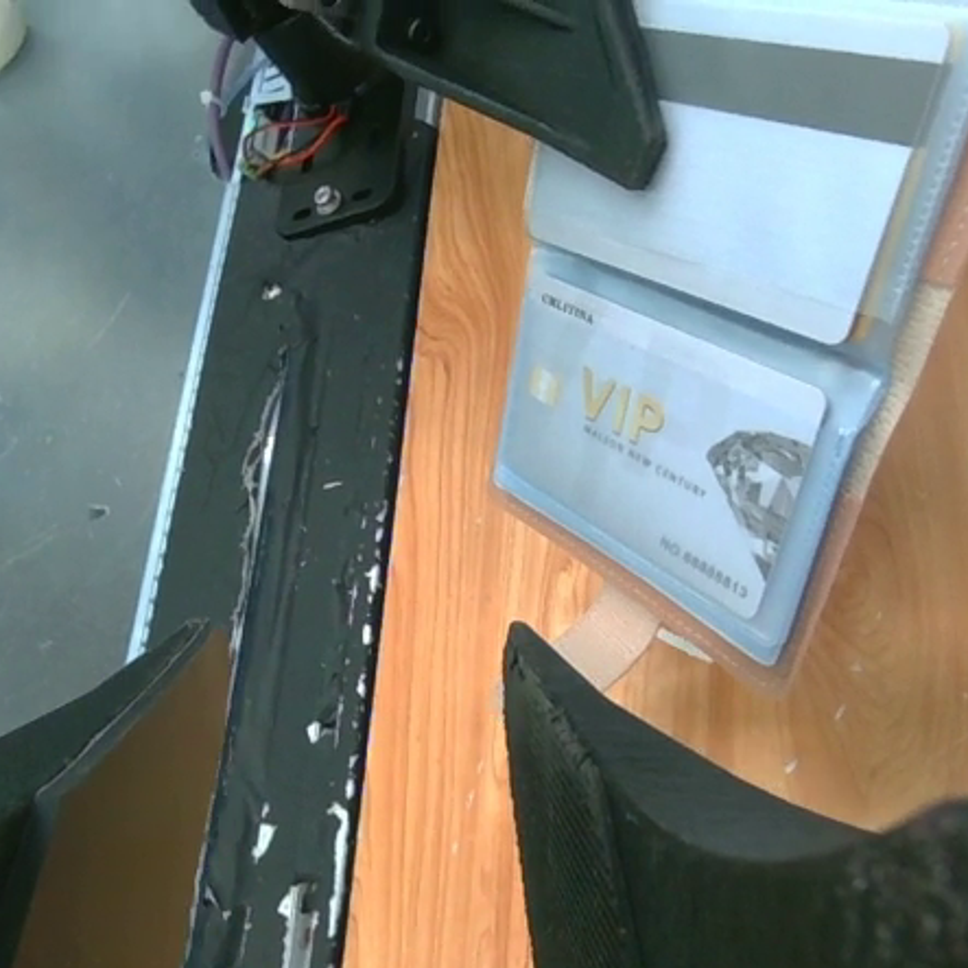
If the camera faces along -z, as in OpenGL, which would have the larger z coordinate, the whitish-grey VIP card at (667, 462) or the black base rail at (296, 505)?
the whitish-grey VIP card
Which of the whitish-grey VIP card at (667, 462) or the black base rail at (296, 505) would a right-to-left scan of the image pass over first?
the whitish-grey VIP card
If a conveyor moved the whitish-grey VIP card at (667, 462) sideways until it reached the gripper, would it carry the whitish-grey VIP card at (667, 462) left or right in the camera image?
left
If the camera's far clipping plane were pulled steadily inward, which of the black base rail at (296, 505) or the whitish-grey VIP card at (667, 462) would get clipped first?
the black base rail
